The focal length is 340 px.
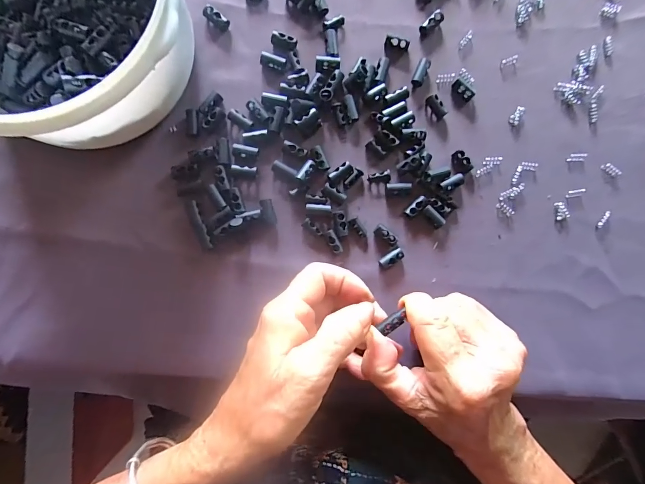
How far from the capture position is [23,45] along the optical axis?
0.208m

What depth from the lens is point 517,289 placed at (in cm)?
26.2

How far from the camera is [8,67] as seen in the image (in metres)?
0.207

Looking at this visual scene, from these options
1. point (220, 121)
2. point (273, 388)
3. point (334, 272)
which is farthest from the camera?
point (220, 121)

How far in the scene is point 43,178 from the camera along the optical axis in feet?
0.779

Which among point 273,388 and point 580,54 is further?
point 580,54

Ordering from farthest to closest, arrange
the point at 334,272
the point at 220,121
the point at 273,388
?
the point at 220,121
the point at 334,272
the point at 273,388

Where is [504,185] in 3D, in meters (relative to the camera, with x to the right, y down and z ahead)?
(0.138, -0.043, 0.260)

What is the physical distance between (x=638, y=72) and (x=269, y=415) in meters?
0.360

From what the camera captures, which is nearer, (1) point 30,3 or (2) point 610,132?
(1) point 30,3

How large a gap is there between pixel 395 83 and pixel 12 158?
274 millimetres

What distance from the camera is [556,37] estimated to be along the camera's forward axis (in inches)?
10.38

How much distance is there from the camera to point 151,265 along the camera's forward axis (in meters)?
0.244

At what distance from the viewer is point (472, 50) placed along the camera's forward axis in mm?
263

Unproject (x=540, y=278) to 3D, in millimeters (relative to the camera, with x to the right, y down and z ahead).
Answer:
(166, 27, 262)

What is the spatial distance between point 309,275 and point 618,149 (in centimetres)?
25.9

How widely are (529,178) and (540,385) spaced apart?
0.513 ft

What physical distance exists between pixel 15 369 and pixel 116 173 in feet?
0.489

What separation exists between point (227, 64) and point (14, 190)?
172 millimetres

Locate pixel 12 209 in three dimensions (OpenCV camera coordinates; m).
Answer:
(-0.214, -0.022, 0.238)

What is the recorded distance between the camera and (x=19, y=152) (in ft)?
0.769

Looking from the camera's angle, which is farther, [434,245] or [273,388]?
[434,245]

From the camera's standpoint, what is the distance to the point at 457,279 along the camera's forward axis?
0.257 metres
